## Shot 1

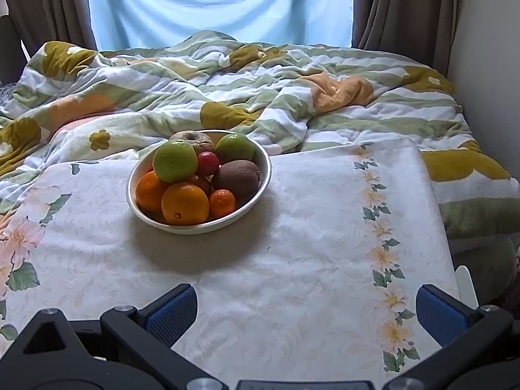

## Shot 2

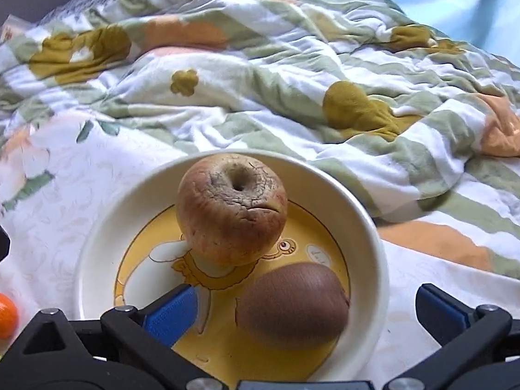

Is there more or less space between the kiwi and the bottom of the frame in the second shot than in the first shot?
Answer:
less
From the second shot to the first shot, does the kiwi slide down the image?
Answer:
no
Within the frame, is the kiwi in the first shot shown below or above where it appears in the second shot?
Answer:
above
